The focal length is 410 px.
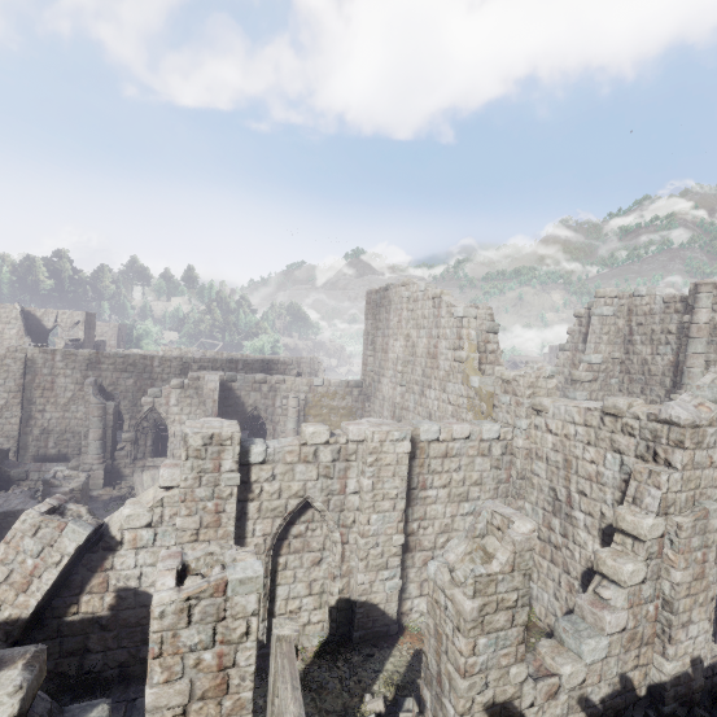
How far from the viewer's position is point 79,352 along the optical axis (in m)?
24.8

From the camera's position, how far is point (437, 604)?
757 cm

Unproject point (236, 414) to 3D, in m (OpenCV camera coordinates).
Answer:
(-7.01, 3.26, 24.34)

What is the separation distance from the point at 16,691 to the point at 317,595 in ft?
25.9

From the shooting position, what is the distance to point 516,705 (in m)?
7.17

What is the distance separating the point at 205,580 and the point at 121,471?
798 inches

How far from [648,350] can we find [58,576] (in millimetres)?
22987

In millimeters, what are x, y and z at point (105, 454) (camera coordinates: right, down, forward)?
(-13055, 4996, 22016)

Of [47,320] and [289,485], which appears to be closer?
[289,485]

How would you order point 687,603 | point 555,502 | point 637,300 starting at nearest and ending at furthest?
point 687,603
point 555,502
point 637,300

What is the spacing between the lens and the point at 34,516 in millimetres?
8943

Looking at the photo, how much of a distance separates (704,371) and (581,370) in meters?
5.07

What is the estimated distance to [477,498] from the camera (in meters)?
13.1

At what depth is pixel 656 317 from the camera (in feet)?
61.7

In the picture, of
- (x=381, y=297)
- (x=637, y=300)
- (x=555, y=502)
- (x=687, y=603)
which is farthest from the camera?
(x=381, y=297)

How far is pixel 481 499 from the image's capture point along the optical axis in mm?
13175

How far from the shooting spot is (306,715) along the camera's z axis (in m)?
9.25

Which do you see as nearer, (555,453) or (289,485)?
(289,485)

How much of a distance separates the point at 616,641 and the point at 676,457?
4110 mm

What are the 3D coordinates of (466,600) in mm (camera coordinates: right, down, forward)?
(1780, 3987, 6740)

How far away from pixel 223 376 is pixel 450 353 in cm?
1302

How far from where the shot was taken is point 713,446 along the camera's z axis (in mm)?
9229

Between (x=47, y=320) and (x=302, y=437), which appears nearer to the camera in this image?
(x=302, y=437)
